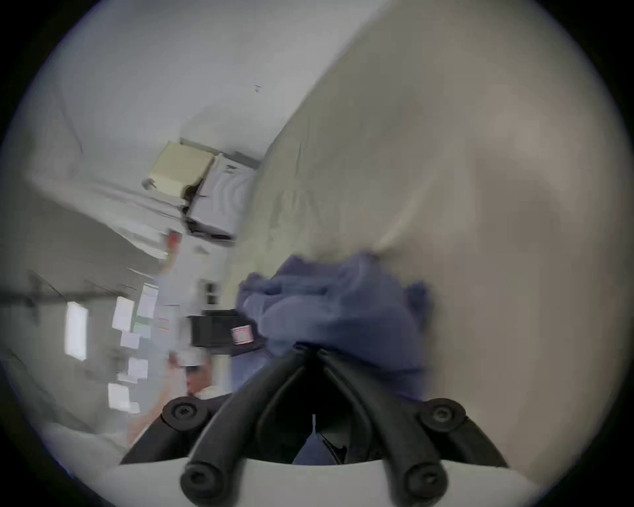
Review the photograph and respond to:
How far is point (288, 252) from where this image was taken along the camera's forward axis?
0.248 metres

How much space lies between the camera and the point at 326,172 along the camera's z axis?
21.4 cm

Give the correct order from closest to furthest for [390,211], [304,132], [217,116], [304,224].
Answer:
[390,211] → [304,224] → [304,132] → [217,116]

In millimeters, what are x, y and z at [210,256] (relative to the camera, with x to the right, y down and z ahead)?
(-665, 17, 1058)

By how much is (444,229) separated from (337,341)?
84 mm

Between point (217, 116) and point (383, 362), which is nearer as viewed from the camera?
point (383, 362)

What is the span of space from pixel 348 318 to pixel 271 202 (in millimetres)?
365

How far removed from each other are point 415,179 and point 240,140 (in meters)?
1.477

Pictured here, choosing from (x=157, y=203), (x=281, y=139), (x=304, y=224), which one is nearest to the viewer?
(x=304, y=224)

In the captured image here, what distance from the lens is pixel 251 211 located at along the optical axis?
0.653m

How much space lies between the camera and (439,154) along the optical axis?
0.091 metres

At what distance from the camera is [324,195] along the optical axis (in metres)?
0.203

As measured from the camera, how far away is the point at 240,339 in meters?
0.180

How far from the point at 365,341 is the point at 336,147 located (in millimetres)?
213

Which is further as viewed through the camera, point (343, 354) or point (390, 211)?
point (390, 211)

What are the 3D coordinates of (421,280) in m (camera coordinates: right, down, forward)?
(0.056, 0.014, 0.091)

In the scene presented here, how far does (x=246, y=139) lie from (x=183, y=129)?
0.565 m

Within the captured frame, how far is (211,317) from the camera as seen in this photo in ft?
0.647

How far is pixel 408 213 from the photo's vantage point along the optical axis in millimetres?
107

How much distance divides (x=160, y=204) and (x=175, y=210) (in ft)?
0.648

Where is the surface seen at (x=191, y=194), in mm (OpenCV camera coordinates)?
(-857, -404, 1052)

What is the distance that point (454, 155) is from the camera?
0.081 meters

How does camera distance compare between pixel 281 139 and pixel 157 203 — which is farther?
pixel 157 203
